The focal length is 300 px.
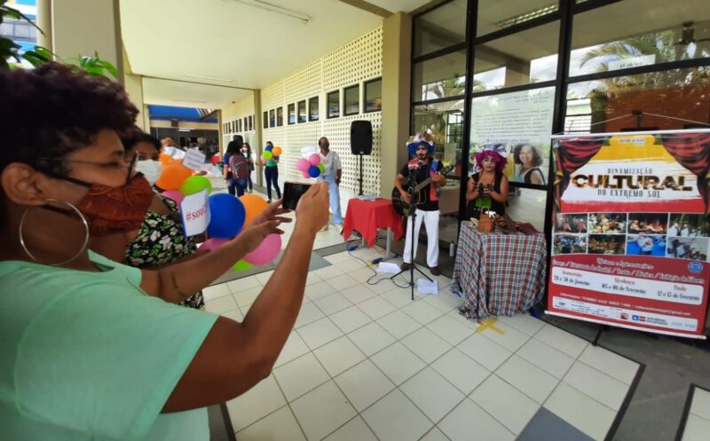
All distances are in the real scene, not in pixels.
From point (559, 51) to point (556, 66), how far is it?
136mm

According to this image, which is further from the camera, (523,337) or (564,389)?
(523,337)

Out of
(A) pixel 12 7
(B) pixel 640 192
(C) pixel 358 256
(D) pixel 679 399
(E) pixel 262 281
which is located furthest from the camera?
(C) pixel 358 256

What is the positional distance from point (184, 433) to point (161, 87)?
44.9ft

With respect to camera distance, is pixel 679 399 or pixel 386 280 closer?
pixel 679 399

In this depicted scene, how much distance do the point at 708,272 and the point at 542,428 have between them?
176 cm

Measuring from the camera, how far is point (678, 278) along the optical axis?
7.50ft

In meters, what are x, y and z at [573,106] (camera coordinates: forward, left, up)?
(3.24, -2.34, 1.21)

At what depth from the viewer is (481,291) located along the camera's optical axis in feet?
9.25

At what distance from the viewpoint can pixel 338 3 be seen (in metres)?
4.54

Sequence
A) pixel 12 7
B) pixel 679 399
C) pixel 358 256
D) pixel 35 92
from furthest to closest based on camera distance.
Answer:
1. pixel 358 256
2. pixel 679 399
3. pixel 12 7
4. pixel 35 92

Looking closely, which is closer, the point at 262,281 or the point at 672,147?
the point at 672,147

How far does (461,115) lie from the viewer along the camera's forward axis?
432cm

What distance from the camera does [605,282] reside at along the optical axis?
2.53 metres

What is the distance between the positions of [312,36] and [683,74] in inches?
214

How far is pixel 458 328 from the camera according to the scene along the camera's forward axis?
272 centimetres

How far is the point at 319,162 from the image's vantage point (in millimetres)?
5562

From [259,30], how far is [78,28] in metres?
3.48

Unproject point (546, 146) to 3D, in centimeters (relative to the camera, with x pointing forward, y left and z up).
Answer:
(345, -218, 84)

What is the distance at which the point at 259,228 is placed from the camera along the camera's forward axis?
1.24m

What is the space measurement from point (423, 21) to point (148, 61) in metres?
7.11

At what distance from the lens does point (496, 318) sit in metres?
2.89

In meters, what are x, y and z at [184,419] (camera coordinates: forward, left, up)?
(0.63, 0.36, -0.41)
